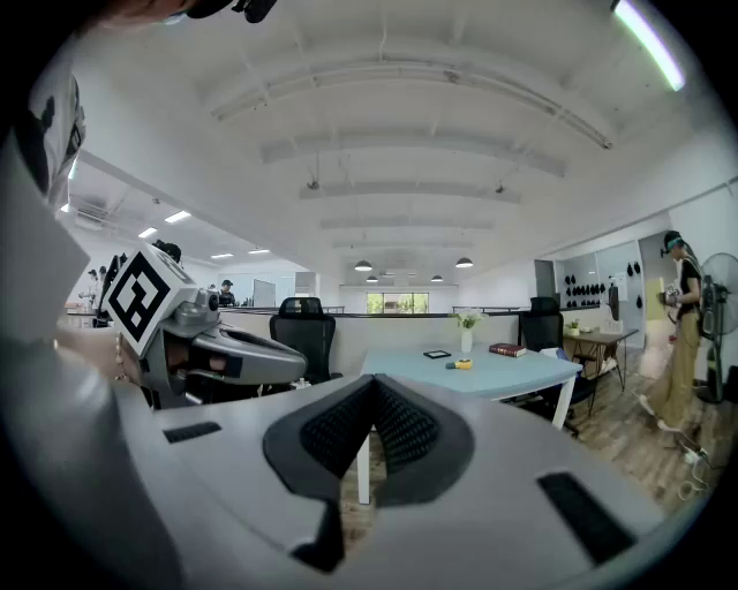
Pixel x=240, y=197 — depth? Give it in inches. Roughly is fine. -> around 86in
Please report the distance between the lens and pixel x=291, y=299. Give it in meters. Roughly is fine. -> around 1.31m
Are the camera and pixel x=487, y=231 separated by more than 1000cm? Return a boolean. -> false
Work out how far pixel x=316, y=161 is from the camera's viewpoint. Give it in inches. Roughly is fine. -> around 105in
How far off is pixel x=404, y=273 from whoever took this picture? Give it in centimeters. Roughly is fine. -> around 747cm
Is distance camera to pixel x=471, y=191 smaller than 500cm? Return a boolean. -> true
